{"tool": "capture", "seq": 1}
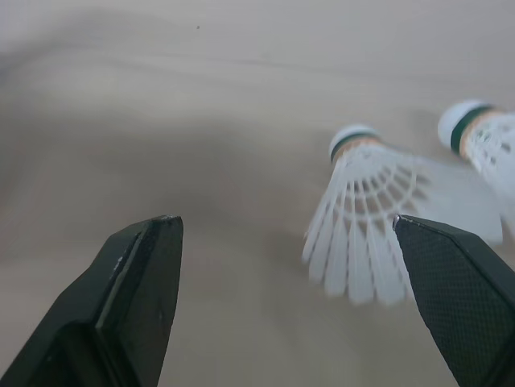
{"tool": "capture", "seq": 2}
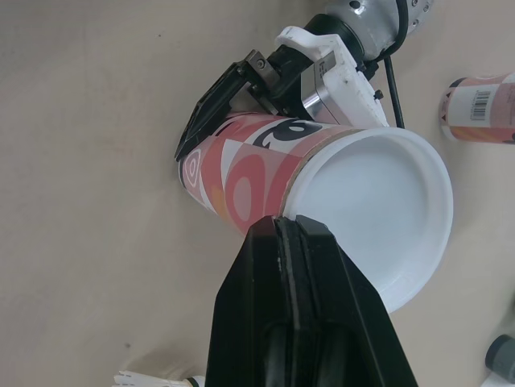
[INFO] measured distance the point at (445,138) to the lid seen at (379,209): 0.27 metres.
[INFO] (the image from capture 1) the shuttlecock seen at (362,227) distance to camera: 0.14 metres.
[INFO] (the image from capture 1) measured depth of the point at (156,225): 0.08 metres.
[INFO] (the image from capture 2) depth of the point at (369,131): 0.10 metres.
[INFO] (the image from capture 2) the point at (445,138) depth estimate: 0.34 metres.
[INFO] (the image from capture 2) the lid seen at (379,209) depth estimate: 0.12 metres.
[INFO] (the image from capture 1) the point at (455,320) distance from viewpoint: 0.07 metres.
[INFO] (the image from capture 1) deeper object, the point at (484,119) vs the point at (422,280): The point at (484,119).
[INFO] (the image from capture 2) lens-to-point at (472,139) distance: 0.30 metres.
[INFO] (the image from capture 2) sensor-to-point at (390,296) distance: 0.12 metres.
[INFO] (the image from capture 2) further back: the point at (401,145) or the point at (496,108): The point at (496,108).
